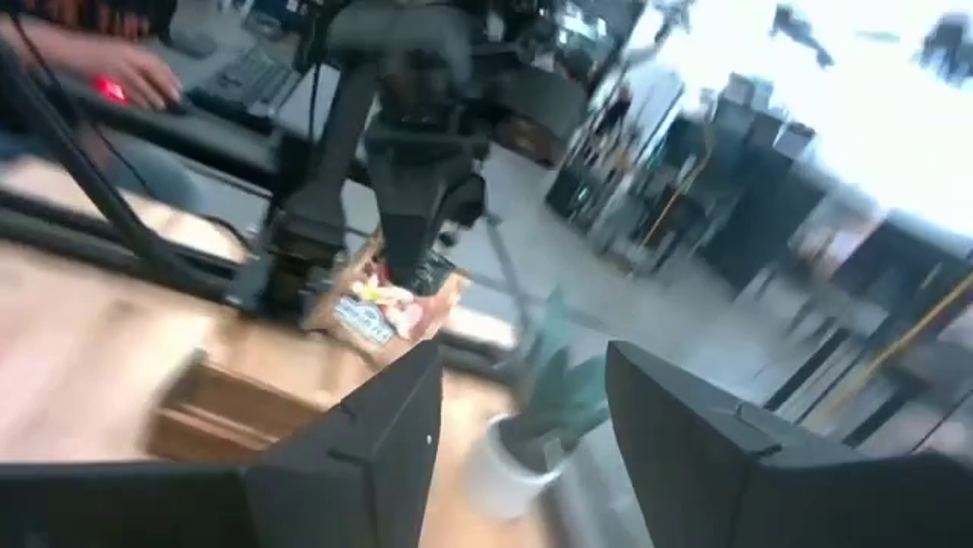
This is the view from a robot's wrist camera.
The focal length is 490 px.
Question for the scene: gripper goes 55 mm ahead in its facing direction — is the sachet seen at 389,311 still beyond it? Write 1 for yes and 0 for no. 1
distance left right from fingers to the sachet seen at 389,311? Best guess: 58 mm to the left.
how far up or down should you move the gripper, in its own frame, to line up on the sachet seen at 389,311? You'd move 49 mm down.
